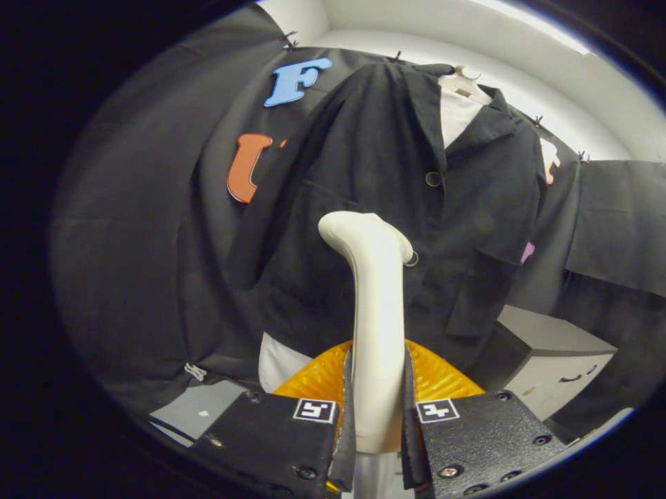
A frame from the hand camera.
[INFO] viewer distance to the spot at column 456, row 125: 10.4 inches.
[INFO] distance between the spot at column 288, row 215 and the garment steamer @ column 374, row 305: 8.3 inches.
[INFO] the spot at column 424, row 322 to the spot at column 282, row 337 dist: 7.7 inches.
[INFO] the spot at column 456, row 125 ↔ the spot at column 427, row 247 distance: 9.3 inches.
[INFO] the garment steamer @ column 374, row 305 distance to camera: 5.1 inches.
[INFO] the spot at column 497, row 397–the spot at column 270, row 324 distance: 11.3 inches.
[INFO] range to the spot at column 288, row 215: 11.8 inches.
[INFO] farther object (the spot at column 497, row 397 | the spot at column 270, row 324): The spot at column 270, row 324.
